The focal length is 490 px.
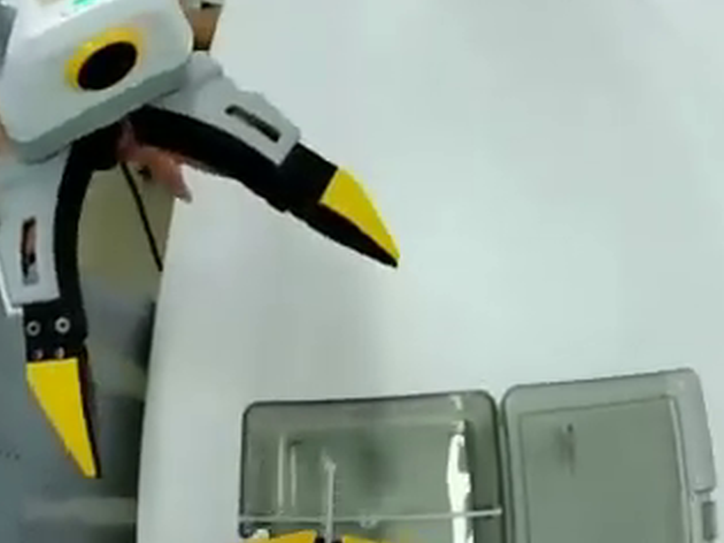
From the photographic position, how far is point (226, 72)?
0.413 metres

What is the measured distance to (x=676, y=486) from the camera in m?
0.189

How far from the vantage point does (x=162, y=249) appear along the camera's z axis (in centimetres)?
32.5

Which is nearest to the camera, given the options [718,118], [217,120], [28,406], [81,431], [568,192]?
[81,431]

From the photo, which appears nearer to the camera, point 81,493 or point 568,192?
point 81,493

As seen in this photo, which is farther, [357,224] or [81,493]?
[81,493]

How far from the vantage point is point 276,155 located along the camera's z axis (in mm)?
200

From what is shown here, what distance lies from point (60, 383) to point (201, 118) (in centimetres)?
11.9

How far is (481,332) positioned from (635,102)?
0.258 m

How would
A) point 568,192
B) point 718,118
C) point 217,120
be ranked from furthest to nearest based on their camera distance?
point 718,118
point 568,192
point 217,120

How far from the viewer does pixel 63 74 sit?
12.2 centimetres

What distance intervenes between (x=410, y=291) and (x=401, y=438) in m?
0.086

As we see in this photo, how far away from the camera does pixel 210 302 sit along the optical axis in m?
0.294

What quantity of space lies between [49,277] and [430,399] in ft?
0.540

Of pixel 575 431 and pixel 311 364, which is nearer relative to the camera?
pixel 575 431

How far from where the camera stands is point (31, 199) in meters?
0.154

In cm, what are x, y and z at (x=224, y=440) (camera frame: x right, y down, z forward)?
(-7.6, 9.3, 25.0)

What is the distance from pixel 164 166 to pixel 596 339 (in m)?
0.258

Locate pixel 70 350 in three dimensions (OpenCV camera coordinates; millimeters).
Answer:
(-106, 27, 153)

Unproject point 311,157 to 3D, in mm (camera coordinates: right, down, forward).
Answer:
(-21, -50, 207)

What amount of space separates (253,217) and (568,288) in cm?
20.8

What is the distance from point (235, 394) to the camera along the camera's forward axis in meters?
0.263

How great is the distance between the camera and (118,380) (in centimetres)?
27.7
